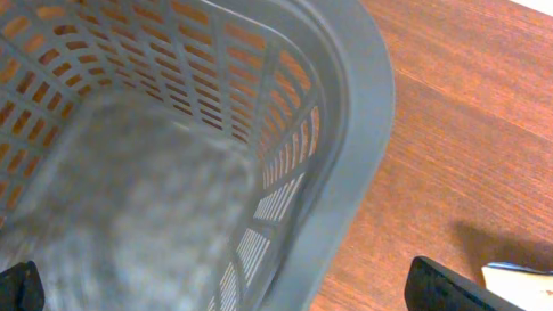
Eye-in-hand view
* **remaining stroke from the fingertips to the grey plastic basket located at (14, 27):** 24 centimeters
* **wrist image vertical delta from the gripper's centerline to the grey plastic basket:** up: 3 centimeters
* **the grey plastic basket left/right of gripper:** left
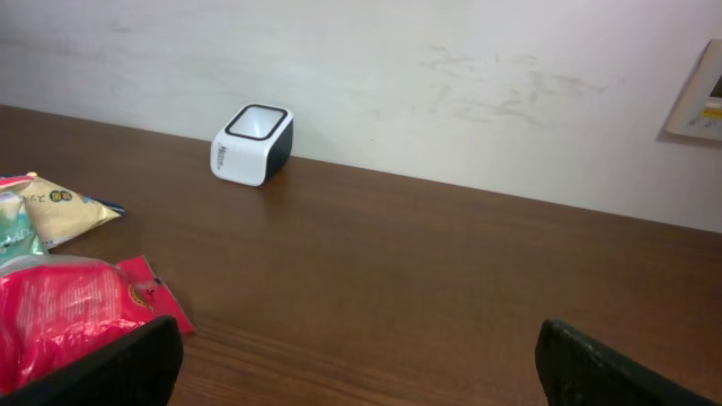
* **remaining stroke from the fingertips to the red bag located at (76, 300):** 14 centimeters
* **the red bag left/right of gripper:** left
